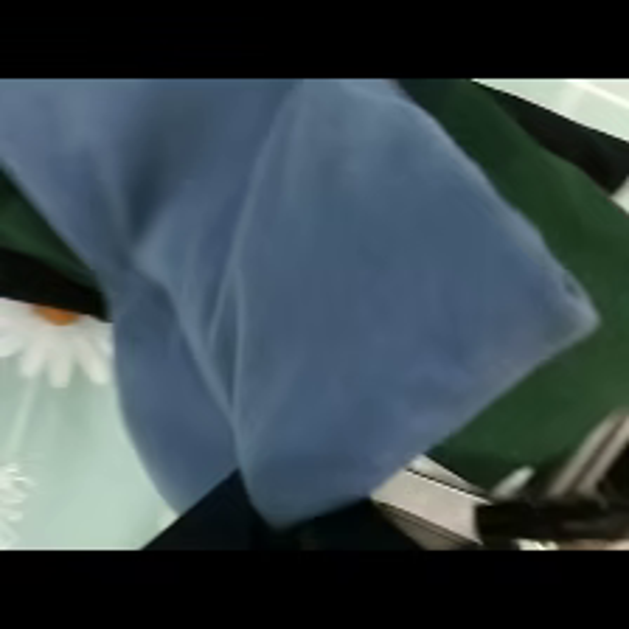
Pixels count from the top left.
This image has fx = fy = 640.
[request] What's the camera depth reading for the surface at (88, 450), in cm? Return JSON.
[reply] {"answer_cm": 43.6}
[request] What is the depth value of the surface at (82, 416), in cm? Return JSON.
[reply] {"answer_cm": 42.9}
[request] In this picture, how far from the camera is the surface at (57, 526), in cm? Return JSON.
[reply] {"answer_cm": 45.5}
[request] Give me the direct distance from the surface at (82, 416) to the surface at (88, 346). Measure in cm. Return JSON.
[reply] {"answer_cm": 5.0}
